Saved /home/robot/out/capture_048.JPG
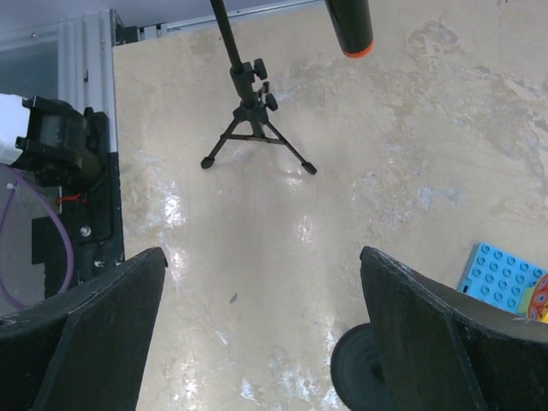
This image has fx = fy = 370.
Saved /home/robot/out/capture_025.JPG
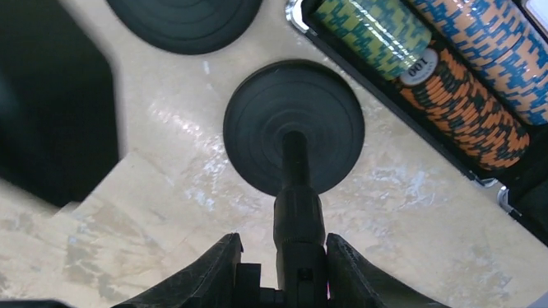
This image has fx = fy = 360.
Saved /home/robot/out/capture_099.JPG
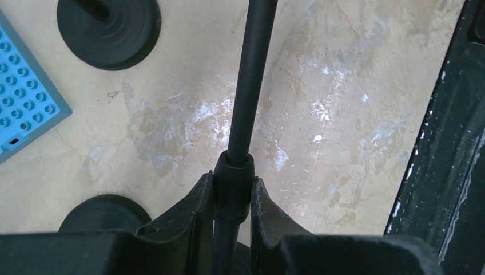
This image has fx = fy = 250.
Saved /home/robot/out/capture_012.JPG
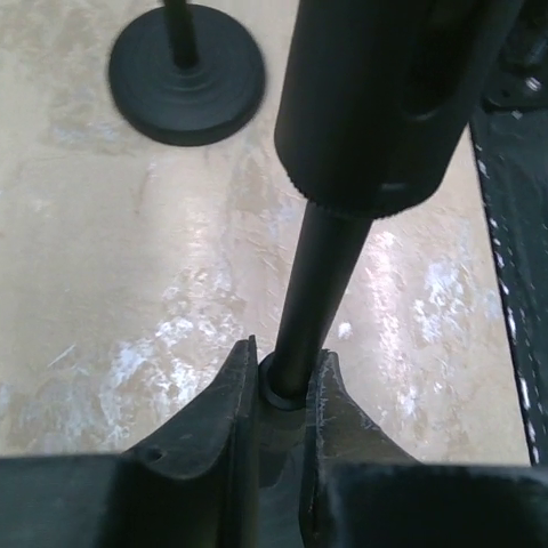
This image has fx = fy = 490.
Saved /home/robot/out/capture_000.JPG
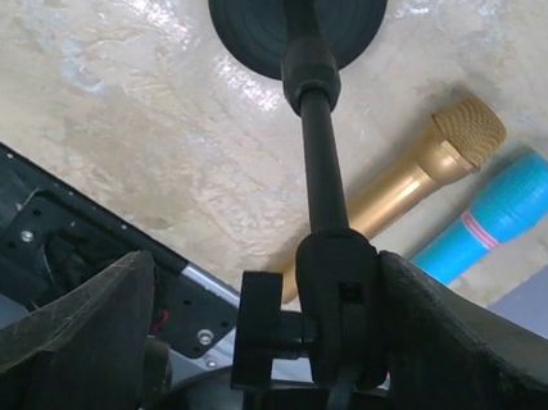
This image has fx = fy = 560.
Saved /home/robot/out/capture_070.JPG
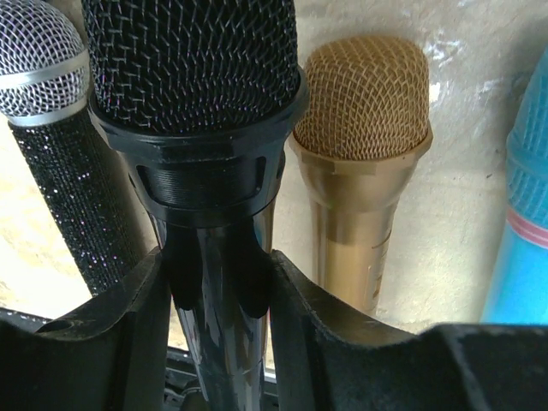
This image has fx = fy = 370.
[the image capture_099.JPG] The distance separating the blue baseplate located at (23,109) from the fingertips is 27 cm.
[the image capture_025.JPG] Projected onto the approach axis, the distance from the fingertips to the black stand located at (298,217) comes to 2 cm.
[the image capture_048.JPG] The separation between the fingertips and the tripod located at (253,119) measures 35 cm.
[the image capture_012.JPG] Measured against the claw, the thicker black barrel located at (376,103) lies right.
